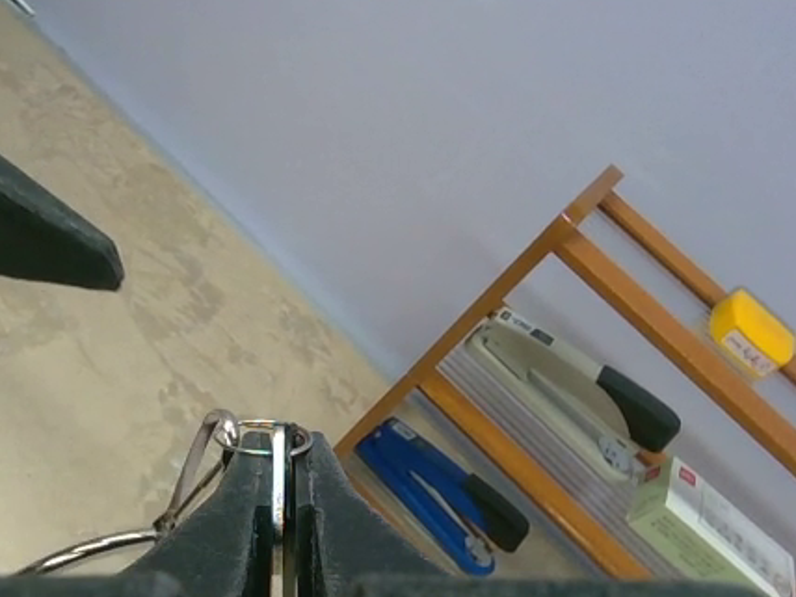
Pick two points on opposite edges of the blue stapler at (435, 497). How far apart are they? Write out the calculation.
Real size ~ 5.7 cm
Opposite edges: (415, 518), (462, 471)
Size in pixels = sqrt((462 - 415)**2 + (518 - 471)**2) = 66 px
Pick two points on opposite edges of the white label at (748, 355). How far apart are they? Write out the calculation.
Real size ~ 3.1 cm
Opposite edges: (726, 335), (769, 373)
Size in pixels = sqrt((769 - 726)**2 + (373 - 335)**2) = 57 px
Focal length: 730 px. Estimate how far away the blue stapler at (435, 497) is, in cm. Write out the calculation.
Depth = focal length * real size / size in pixels = 730 * 5.7 / 66 = 63.0 cm
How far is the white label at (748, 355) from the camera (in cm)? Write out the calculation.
Depth = focal length * real size / size in pixels = 730 * 3.1 / 57 = 39.7 cm
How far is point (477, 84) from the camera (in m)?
0.590
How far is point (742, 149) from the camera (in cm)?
50.4
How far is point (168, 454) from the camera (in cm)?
55.1
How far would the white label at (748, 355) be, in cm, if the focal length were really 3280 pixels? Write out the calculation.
Depth = focal length * real size / size in pixels = 3280 * 3.1 / 57 = 178.4 cm
